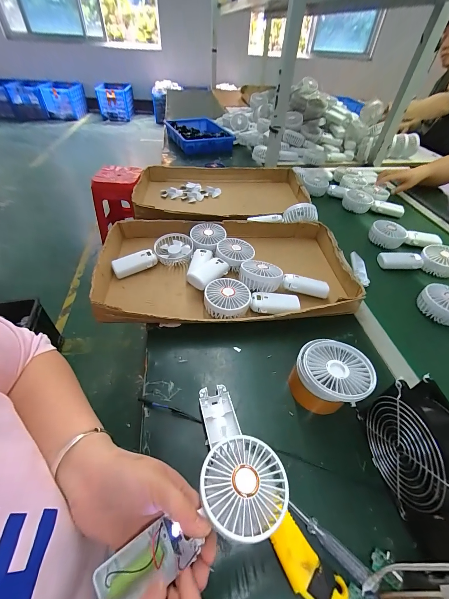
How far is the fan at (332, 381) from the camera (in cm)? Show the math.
Edges: (288, 379), (377, 379)
Actual size ~ 12.7 cm
Apparent size = 377 - 288 = 89 px
Focal length ~ 260 px
Depth = focal length * actual size / apparent size = 260 * 12.7 / 89 = 37.1 cm
